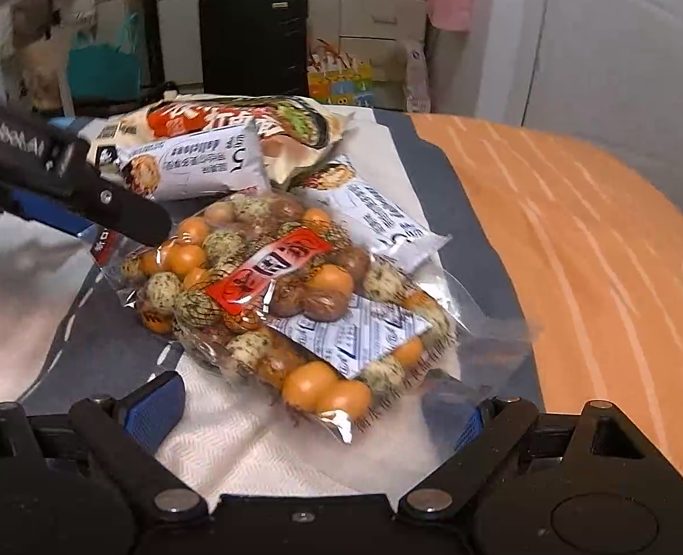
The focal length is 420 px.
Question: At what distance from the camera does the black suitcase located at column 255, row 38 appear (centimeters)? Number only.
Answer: 122.5

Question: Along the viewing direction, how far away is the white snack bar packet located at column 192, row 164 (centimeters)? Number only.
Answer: 21.2

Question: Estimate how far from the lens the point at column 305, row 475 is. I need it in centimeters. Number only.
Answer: 12.3

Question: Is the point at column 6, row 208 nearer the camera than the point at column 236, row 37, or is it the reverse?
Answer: point at column 6, row 208

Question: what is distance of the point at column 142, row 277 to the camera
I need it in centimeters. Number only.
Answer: 17.9

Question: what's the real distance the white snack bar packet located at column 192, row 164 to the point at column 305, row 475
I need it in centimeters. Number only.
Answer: 16.5

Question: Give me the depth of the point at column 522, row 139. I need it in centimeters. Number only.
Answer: 36.3

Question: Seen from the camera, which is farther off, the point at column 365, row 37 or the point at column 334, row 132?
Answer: point at column 365, row 37

